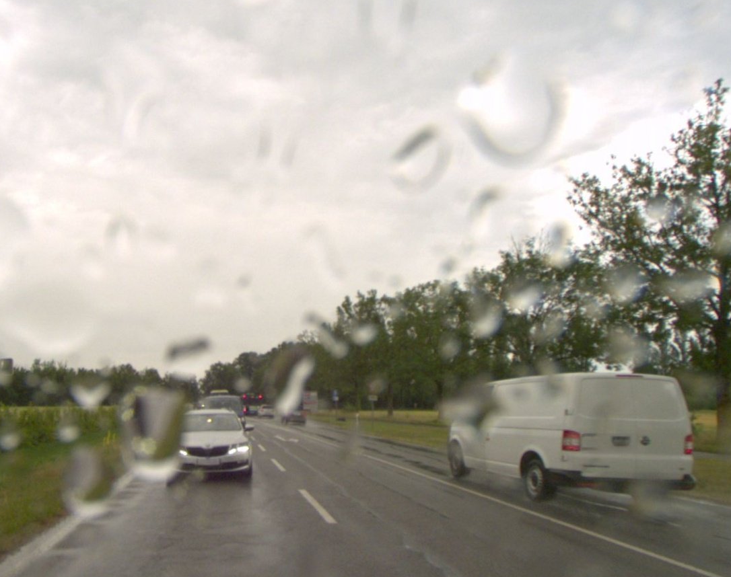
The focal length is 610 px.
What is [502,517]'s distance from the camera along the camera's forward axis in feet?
29.1

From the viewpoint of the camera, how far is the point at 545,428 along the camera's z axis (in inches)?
380

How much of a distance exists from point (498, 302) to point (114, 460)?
87.0 feet

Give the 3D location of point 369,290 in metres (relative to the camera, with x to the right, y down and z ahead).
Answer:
(-0.22, 0.45, 66.41)

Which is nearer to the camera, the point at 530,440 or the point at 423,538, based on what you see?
the point at 423,538

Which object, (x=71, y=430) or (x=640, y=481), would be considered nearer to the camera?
(x=640, y=481)

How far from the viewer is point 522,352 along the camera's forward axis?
39325 millimetres

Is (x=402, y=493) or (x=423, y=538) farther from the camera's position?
(x=402, y=493)

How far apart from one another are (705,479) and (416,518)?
10.8 feet

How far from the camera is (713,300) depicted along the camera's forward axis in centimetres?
2469

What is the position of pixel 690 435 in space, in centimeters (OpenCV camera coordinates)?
(367, 180, 812)

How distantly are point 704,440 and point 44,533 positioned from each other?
803cm

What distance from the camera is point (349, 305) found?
6692 cm

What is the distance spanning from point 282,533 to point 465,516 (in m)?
2.83

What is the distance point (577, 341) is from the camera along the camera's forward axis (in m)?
38.2

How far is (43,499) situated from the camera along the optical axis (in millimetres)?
8613

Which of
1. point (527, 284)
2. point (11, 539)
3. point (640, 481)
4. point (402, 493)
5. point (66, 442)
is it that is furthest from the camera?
point (527, 284)

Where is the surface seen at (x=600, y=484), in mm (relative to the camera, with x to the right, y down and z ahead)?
(2805, 2472, 8186)

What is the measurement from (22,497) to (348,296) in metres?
57.6

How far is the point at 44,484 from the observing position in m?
11.7

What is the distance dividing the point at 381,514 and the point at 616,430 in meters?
3.10

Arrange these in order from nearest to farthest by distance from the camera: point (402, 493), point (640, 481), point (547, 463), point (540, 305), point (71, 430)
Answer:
point (640, 481) → point (547, 463) → point (402, 493) → point (71, 430) → point (540, 305)

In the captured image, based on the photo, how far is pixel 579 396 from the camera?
29.9 feet
